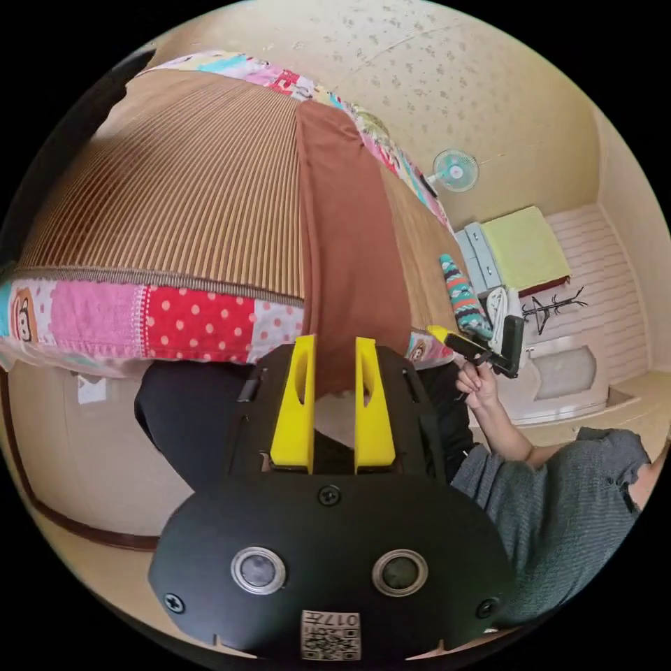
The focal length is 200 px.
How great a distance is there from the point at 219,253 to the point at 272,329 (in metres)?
0.11

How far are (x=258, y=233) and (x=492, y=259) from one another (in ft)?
9.06

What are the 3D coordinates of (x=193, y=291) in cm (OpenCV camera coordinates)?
(-15.3, -5.5, 17.1)

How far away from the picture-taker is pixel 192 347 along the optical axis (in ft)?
0.59

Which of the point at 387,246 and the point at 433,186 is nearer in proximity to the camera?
the point at 387,246

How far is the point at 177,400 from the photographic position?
0.17m

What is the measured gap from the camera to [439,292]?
2.352ft

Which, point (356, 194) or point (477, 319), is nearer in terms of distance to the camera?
point (356, 194)

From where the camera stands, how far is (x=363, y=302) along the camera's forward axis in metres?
0.34

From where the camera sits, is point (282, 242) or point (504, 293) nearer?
point (282, 242)

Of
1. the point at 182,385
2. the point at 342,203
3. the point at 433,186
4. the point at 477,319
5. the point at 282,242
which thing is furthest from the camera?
the point at 433,186

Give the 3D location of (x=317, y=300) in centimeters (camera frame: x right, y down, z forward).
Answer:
(-2.8, -5.9, 26.9)

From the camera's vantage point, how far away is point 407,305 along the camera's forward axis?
1.381 feet

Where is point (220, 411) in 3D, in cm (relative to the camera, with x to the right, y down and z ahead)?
(-13.6, 7.9, 19.6)

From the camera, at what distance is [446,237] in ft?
3.66

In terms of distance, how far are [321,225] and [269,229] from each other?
105 millimetres

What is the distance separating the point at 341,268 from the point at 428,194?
1578 millimetres

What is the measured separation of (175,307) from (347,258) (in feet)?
0.91

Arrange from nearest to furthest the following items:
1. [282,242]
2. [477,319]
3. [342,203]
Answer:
[282,242] → [342,203] → [477,319]

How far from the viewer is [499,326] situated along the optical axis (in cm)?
85.3

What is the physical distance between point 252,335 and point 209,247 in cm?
11.8

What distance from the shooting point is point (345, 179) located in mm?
413

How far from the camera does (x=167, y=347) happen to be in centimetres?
16.2
